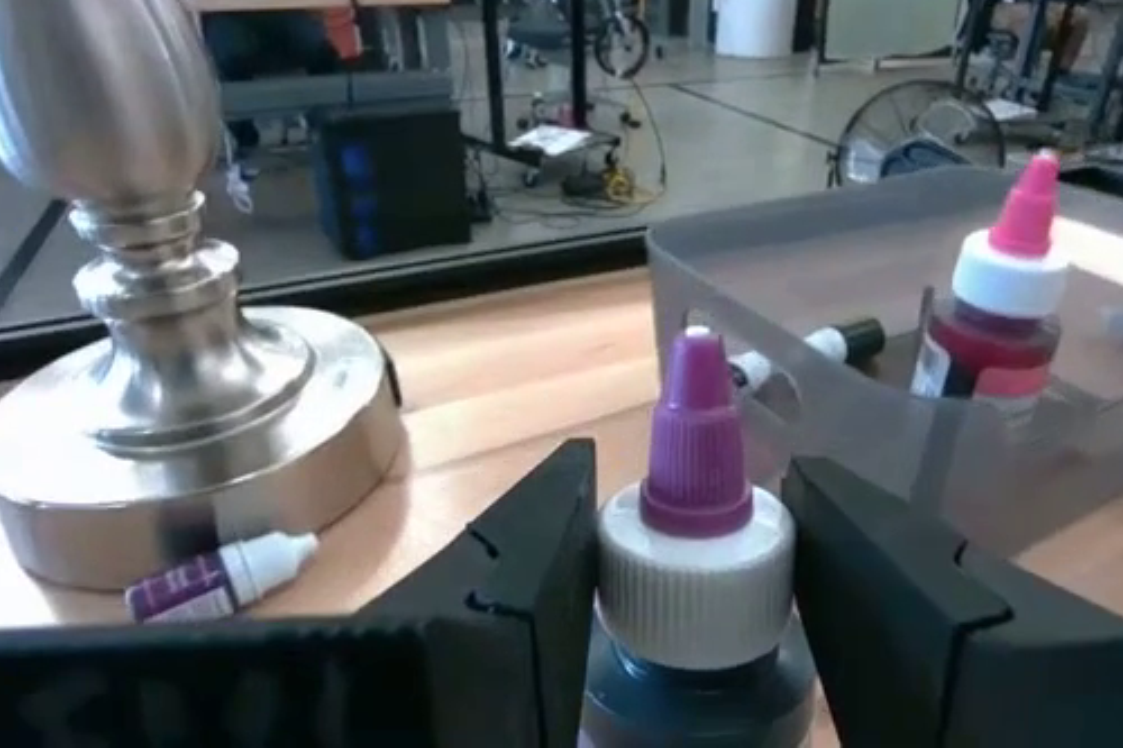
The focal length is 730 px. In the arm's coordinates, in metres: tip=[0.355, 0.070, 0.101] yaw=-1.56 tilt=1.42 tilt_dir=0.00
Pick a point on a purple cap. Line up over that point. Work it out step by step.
Purple cap: pixel (695, 439)
Going straight down, the gripper lands: below the picture
Offset right in the picture ≈ -0.004 m
Offset up in the picture ≈ -0.016 m (as if seen from straight overhead; perspective puts the point's pixel above the landing spot)
Picture right, in the arm's axes = (cos(yaw), sin(yaw)) = (cos(-1.56), sin(-1.56)) = (0.011, -1.000)
Picture up, in the arm's axes = (-sin(yaw), cos(yaw)) = (1.000, 0.011)
Move = offset right · picture right + offset up · picture up = -0.004 · (0.011, -1.000) + (-0.016) · (1.000, 0.011) = (-0.016, 0.004) m
Target = tip + move = (0.355, 0.070) + (-0.016, 0.004) = (0.339, 0.074) m
Distance to move = √((-0.016)² + 0.004²) = 0.016 m
Already lined up (within 0.02 m)? 0.016 < 0.02, so yes
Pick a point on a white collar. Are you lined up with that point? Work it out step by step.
White collar: pixel (692, 580)
Going straight down, the gripper lands: below the picture
Offset right in the picture ≈ -0.003 m
Offset up in the picture ≈ -0.025 m (as if seen from straight overhead; perspective puts the point's pixel above the landing spot)
Picture right, in the arm's axes = (cos(yaw), sin(yaw)) = (cos(-1.56), sin(-1.56)) = (0.011, -1.000)
Picture up, in the arm's axes = (-sin(yaw), cos(yaw)) = (1.000, 0.011)
Move = offset right · picture right + offset up · picture up = -0.003 · (0.011, -1.000) + (-0.025) · (1.000, 0.011) = (-0.025, 0.003) m
Target = tip + move = (0.355, 0.070) + (-0.025, 0.003) = (0.330, 0.073) m
Distance to move = √((-0.025)² + 0.003²) = 0.025 m
Lined up (within 0.02 m)? 0.025 ≥ 0.02, so no
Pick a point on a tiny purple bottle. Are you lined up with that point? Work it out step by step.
Tiny purple bottle: pixel (225, 580)
Going straight down, the gripper lands: below the picture
Offset right in the picture ≈ -0.115 m
Offset up in the picture ≈ 0.059 m
Picture right, in the arm's axes = (cos(yaw), sin(yaw)) = (cos(-1.56), sin(-1.56)) = (0.011, -1.000)
Picture up, in the arm's axes = (-sin(yaw), cos(yaw)) = (1.000, 0.011)
Move = offset right · picture right + offset up · picture up = -0.115 · (0.011, -1.000) + 0.059 · (1.000, 0.011) = (0.058, 0.116) m
Target = tip + move = (0.355, 0.070) + (0.058, 0.116) = (0.413, 0.186) m
Distance to move = √(0.058² + 0.116²) = 0.130 m
Lined up (within 0.02 m)? 0.130 ≥ 0.02, so no
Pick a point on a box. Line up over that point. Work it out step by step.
Box: pixel (1079, 367)
Going straight down, the gripper lands: below the picture
Offset right in the picture ≈ 0.188 m
Offset up in the picture ≈ 0.183 m
Picture right, in the arm's axes = (cos(yaw), sin(yaw)) = (cos(-1.56), sin(-1.56)) = (0.011, -1.000)
Picture up, in the arm's axes = (-sin(yaw), cos(yaw)) = (1.000, 0.011)
Move = offset right · picture right + offset up · picture up = 0.188 · (0.011, -1.000) + 0.183 · (1.000, 0.011) = (0.185, -0.186) m
Target = tip + move = (0.355, 0.070) + (0.185, -0.186) = (0.540, -0.116) m
Distance to move = √(0.185² + (-0.186)²) = 0.262 m
Already lined up (within 0.02 m)? 0.262 ≥ 0.02, so no
